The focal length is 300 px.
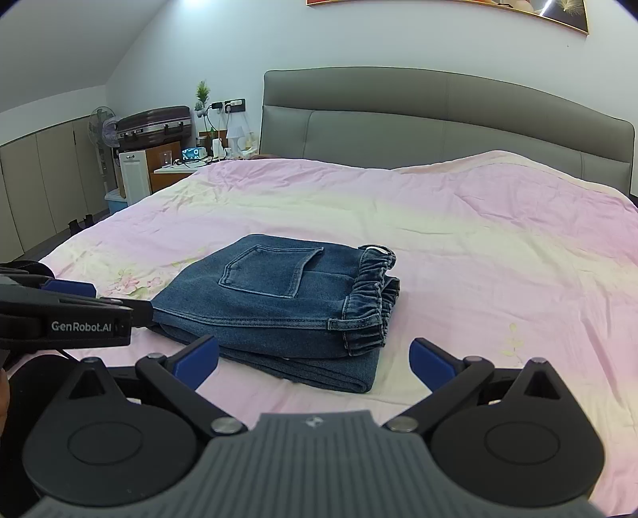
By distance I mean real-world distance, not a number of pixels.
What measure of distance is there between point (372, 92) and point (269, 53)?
0.714 metres

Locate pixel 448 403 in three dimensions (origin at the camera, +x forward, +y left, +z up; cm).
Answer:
(6.5, -3.2, -3.4)

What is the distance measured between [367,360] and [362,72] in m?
1.307

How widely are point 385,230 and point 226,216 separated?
394mm

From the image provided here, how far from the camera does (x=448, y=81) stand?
0.995m

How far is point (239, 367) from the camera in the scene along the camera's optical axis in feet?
1.062

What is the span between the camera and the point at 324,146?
4.220 ft

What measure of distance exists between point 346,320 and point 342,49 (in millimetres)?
1484

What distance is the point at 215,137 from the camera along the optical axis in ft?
5.655

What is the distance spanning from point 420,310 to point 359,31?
1.431 m

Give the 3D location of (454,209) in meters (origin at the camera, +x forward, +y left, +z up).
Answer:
(0.746, -0.369, 0.167)

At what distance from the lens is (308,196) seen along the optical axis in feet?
2.700

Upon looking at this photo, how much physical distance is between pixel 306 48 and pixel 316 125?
1.644ft

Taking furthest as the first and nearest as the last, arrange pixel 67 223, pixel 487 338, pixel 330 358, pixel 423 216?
pixel 67 223 > pixel 423 216 > pixel 487 338 > pixel 330 358

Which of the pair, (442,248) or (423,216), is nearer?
(442,248)

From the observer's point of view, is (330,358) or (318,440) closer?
(318,440)

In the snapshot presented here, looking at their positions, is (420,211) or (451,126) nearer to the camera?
(420,211)

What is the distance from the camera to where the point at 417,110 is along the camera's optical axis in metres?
1.094

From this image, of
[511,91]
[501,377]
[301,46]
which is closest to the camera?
[501,377]

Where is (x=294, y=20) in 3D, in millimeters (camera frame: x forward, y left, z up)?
(1213, 134, 1372)

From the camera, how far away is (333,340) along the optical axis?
276 mm

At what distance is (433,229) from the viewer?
64.5 cm

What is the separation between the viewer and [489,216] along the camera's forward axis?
0.708m
